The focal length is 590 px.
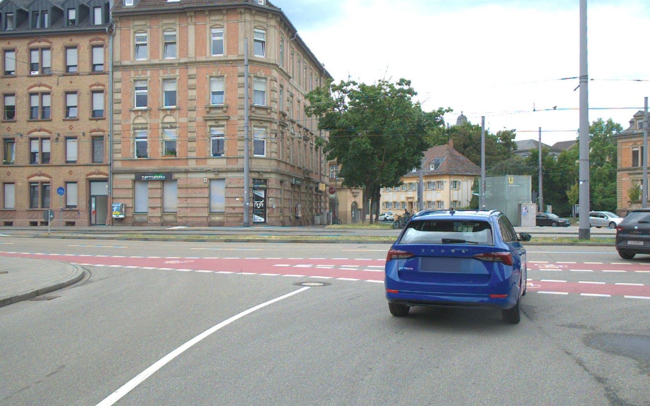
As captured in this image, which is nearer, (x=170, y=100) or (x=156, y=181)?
(x=156, y=181)

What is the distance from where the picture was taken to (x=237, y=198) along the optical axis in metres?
43.0

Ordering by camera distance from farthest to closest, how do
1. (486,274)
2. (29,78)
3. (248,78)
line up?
(29,78), (248,78), (486,274)

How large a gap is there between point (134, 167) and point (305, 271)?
33.8 m

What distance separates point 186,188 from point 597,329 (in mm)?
39153

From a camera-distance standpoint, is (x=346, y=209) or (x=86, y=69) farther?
(x=346, y=209)

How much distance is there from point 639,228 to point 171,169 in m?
34.6

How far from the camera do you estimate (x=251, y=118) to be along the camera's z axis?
4299cm

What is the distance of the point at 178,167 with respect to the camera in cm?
4389

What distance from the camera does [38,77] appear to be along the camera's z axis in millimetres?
46056

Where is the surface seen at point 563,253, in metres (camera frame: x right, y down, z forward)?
(7.24, 1.46, 17.85)

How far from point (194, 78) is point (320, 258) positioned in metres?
29.9

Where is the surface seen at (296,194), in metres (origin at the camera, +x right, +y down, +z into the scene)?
(-2.48, -0.66, 51.87)

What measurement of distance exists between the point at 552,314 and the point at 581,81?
1725 cm

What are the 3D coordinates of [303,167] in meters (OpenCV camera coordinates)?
(-1.95, -3.08, 54.43)

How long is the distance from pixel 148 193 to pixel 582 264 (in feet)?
117

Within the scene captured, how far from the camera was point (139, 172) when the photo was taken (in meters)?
44.3

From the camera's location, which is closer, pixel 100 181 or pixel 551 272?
pixel 551 272

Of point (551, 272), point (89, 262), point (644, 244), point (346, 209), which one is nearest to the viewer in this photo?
point (551, 272)

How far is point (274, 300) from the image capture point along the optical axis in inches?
380

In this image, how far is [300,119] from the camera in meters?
53.6

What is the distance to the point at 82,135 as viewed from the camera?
4545 centimetres

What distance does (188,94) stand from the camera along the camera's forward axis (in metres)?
43.7
